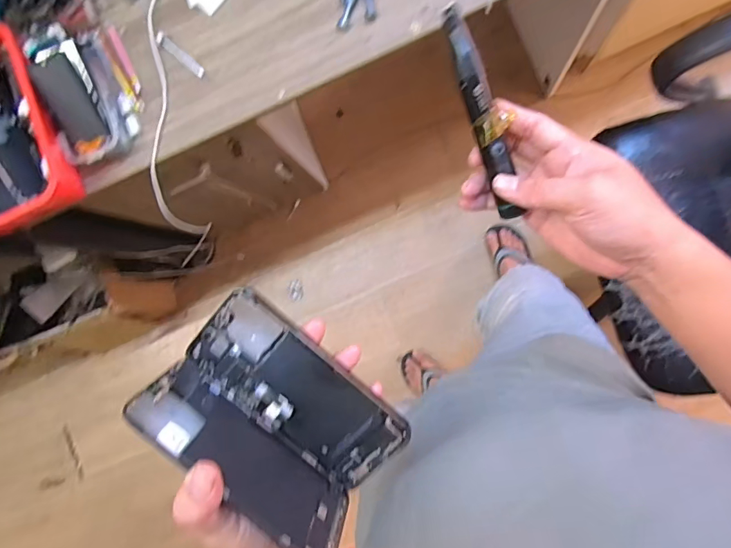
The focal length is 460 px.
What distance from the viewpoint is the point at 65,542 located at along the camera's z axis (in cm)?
153.2

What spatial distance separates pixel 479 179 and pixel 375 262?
106.5 cm

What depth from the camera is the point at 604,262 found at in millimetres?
350

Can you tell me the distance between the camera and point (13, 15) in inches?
28.65

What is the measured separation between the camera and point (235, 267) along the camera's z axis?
4.955 ft

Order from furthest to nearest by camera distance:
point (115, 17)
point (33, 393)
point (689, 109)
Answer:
point (33, 393)
point (689, 109)
point (115, 17)

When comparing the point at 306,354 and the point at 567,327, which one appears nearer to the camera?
the point at 306,354

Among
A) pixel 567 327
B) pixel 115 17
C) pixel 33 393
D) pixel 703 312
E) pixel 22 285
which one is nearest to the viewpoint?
pixel 703 312

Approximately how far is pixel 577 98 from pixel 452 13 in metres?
1.29

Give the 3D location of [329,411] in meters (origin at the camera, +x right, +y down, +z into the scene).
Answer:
(-0.026, 0.098, 0.326)

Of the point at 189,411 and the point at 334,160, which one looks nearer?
the point at 189,411

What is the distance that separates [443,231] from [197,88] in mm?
806

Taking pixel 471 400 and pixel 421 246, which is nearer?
pixel 471 400

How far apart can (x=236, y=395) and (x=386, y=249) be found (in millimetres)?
1112

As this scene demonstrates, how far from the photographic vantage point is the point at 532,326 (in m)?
0.60

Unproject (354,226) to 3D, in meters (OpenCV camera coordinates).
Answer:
(-0.035, -0.151, 1.448)

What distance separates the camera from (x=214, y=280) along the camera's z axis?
1.55 m

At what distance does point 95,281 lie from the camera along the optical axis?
4.155 feet

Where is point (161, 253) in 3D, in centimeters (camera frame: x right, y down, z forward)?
(-56.6, -5.8, 127.5)

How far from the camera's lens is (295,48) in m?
0.72

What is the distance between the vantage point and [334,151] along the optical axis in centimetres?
140.5

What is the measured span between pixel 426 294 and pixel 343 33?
2.752ft

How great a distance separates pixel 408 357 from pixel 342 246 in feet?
1.31
